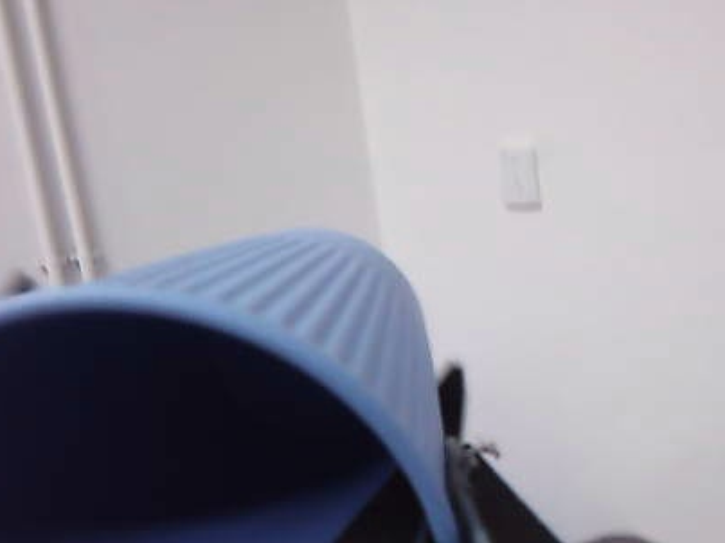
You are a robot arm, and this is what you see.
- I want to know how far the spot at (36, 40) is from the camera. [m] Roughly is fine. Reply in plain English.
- The spot at (36, 40) is at a depth of 1.2 m.
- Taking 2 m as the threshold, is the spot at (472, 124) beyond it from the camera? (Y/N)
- N
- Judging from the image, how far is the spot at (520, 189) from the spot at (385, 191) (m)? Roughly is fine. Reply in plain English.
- From the spot at (520, 189) to the spot at (385, 191) it is 0.3 m.
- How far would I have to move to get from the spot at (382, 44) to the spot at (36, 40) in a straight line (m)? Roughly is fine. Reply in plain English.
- The real-world distance between the spot at (382, 44) and the spot at (36, 40) is approximately 0.5 m.
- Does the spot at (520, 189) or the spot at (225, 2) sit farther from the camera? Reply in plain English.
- From the camera's viewpoint, the farther of the spot at (520, 189) and the spot at (225, 2) is the spot at (225, 2).
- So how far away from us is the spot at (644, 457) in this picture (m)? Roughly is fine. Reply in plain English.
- The distance from the camera to the spot at (644, 457) is 1.0 m.
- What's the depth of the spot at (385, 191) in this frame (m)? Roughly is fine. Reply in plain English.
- The camera sees the spot at (385, 191) at a depth of 1.4 m.
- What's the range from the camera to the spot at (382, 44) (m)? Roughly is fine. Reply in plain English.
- The spot at (382, 44) sits 1.3 m from the camera.
